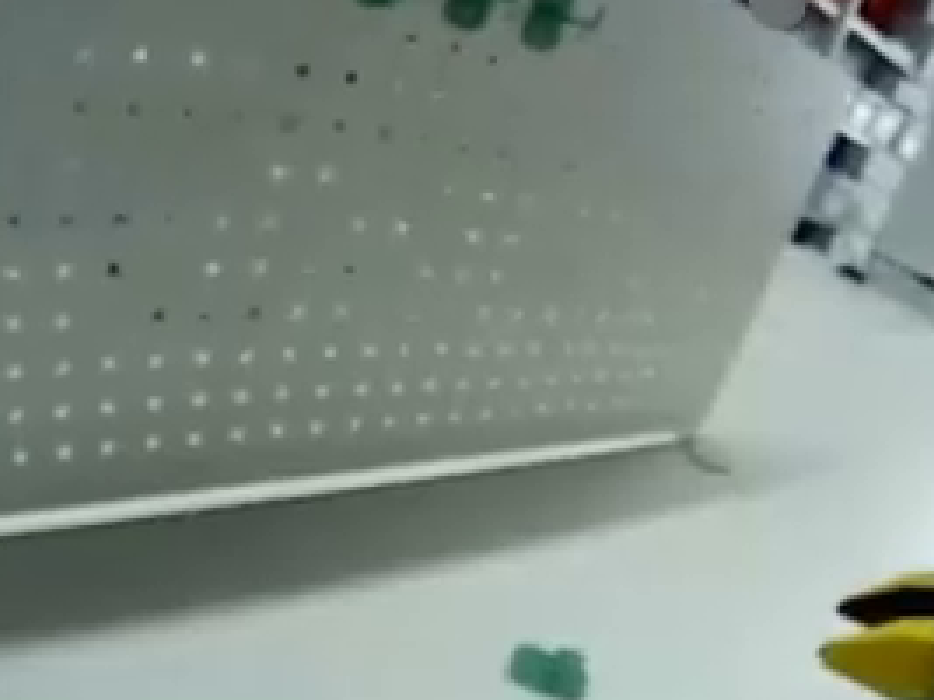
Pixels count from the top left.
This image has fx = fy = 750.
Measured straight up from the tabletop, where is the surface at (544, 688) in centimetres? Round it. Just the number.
0
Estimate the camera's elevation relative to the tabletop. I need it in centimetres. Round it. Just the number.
30
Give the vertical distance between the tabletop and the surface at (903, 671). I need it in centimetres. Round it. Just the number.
16
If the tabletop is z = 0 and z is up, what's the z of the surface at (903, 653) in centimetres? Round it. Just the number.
16
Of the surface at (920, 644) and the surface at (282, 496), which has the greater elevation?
surface at (920, 644)
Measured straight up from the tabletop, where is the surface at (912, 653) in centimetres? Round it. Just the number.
17
